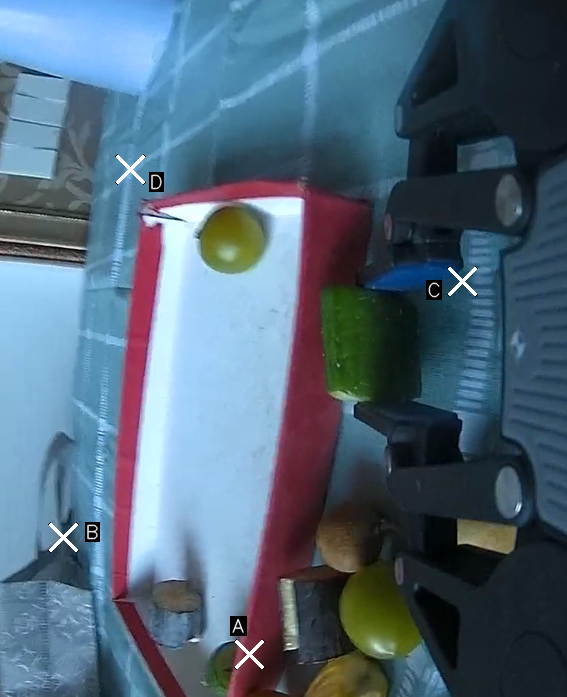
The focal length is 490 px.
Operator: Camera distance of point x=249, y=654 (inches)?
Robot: It's about 7.9 inches away.
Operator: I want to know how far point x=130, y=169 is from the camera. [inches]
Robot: Estimated at 19.3 inches.
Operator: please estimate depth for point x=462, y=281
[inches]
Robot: It's roughly 6.4 inches from the lens.
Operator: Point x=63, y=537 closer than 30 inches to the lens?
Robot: yes
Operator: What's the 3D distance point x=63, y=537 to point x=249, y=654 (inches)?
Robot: roughly 20.9 inches
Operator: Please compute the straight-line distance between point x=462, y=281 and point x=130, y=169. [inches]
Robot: Close to 16.9 inches.
